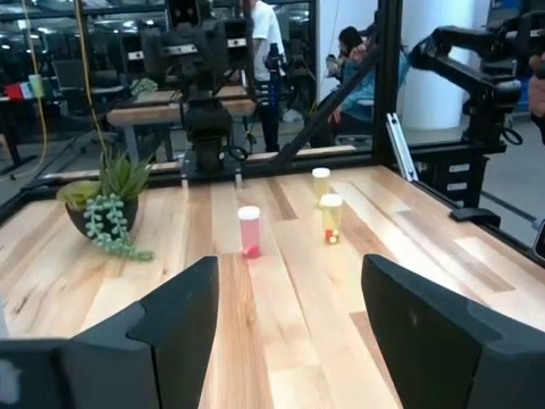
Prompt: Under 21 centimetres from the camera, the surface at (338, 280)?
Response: no

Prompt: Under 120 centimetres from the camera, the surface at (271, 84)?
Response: no

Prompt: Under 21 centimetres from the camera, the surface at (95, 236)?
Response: no

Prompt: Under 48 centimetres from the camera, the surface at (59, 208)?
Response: no

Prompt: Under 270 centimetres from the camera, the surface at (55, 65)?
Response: no

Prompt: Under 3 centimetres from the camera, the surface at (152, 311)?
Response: no

